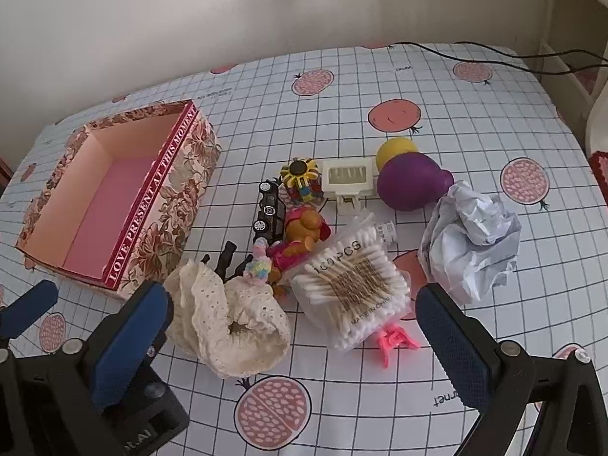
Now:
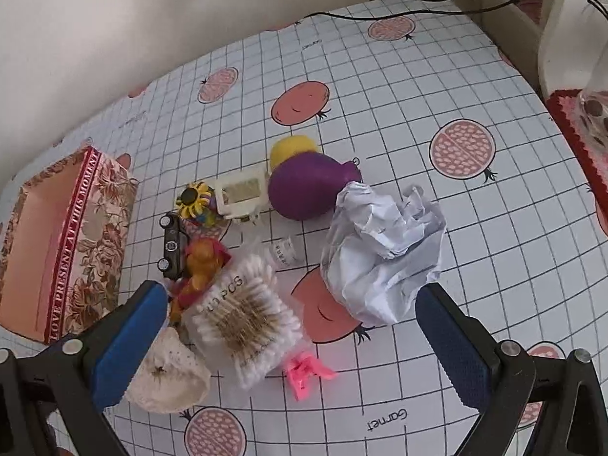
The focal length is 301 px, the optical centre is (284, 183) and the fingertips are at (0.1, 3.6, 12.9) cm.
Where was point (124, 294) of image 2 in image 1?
[191, 252]
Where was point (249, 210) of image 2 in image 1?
[355, 192]
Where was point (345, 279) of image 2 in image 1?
[447, 258]
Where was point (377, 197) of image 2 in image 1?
[481, 194]
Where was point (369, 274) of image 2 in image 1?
[465, 256]
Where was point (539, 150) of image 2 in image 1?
[581, 194]
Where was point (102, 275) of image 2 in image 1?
[174, 227]
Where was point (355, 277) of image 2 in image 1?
[453, 258]
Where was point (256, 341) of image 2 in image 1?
[369, 300]
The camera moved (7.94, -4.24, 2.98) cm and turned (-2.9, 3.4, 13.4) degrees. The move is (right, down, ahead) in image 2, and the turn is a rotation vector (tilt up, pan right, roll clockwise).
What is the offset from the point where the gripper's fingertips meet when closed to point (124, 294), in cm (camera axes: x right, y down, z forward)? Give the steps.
In image 1: (191, 252)
Lens distortion: too large to triangulate
Depth by eye ≈ 29.3 cm
Right of the camera ≈ -18.4 cm
Down from the camera ≈ 12.7 cm
Offset = (right, down, depth) - fingertips = (-18.4, 12.7, 29.3) - (0.1, 3.6, 12.9) = (-18.5, 9.1, 16.4) cm
Between the fingers? no
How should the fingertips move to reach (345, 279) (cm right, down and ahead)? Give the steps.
In image 1: (447, 258)
Lens distortion: too large to triangulate
Depth by eye ≈ 18.8 cm
Right of the camera ≈ 4.0 cm
Down from the camera ≈ 6.3 cm
Offset = (right, down, depth) - fingertips = (4.0, 6.3, 18.8) - (0.1, 3.6, 12.9) = (3.9, 2.7, 5.9) cm
Between the fingers? no
